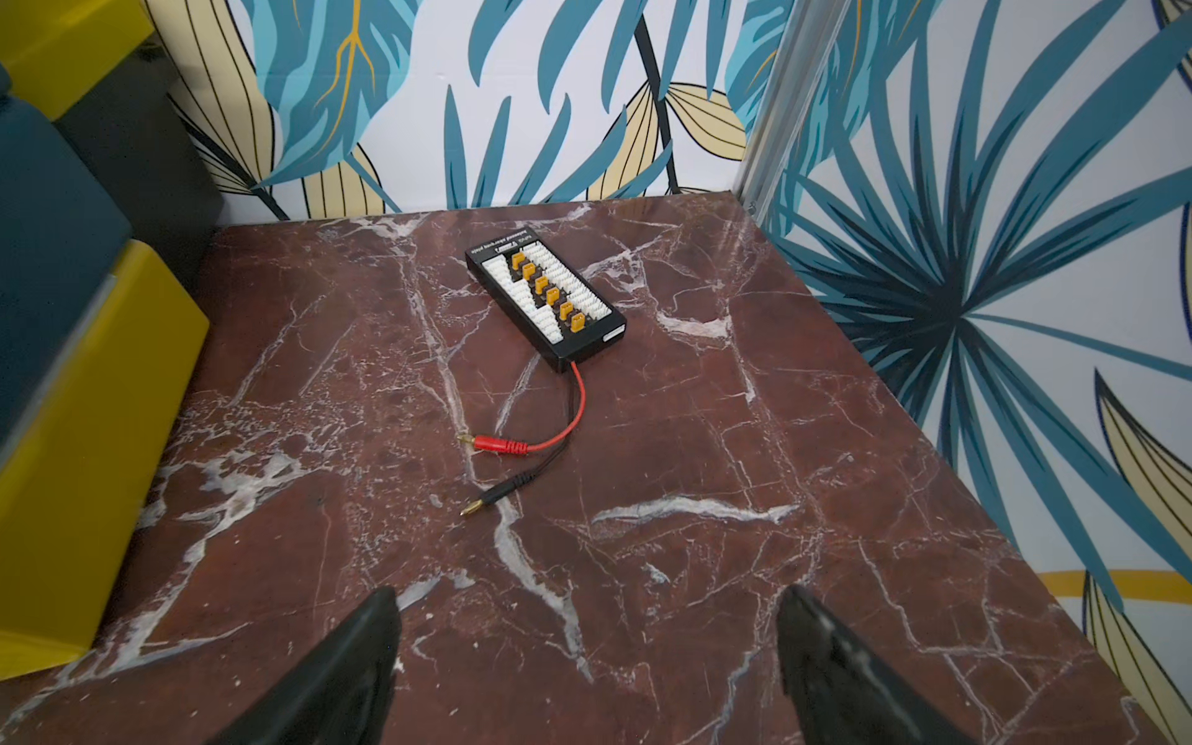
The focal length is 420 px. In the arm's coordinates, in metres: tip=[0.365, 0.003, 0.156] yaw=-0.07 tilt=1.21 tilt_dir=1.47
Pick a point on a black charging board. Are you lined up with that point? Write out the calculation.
Black charging board: at (546, 293)
Where the gripper would land if it went straight down: (566, 696)
Error right in the picture ≈ -0.027 m
Error up in the picture ≈ 0.244 m
Picture right, in the arm's axes = (cos(yaw), sin(yaw)) = (cos(-0.07), sin(-0.07)) = (0.998, -0.070)
Picture up, in the arm's axes = (-sin(yaw), cos(yaw)) = (0.070, 0.998)
Move = error right × picture right + error up × picture up = -0.027 × (0.998, -0.070) + 0.244 × (0.070, 0.998) = (-0.010, 0.245) m
New position = tip + move = (0.365, 0.003) + (-0.010, 0.245) = (0.355, 0.248) m
Length of the move = √((-0.010)² + 0.245²) = 0.245 m
Lined up (within 0.02 m)? 0.245 ≥ 0.02, so no
